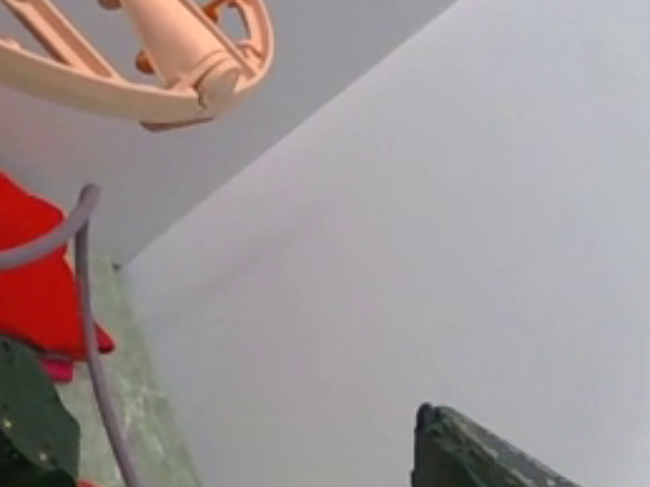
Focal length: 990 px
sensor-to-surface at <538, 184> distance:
109.1cm
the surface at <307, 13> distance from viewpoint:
109.7cm
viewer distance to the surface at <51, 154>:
109.2cm
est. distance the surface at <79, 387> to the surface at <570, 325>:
51.4cm
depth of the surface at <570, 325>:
103.1cm
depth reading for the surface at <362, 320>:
112.7cm
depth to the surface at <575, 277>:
104.3cm
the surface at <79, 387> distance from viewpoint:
102.8cm
